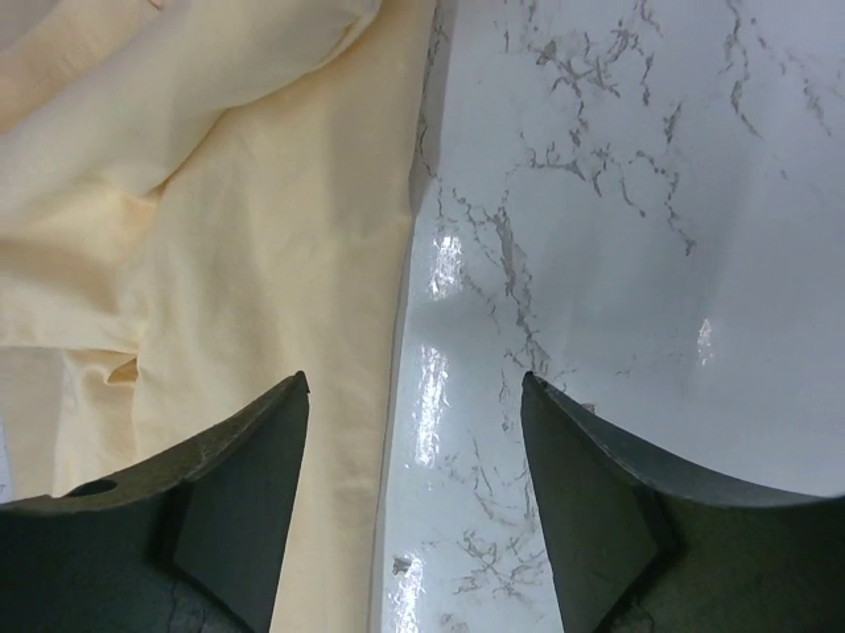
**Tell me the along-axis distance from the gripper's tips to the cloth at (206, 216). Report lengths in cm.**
6.4 centimeters

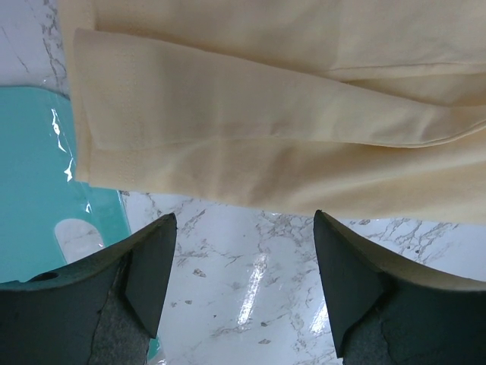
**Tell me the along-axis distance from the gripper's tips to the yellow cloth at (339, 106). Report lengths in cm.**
4.6 centimeters

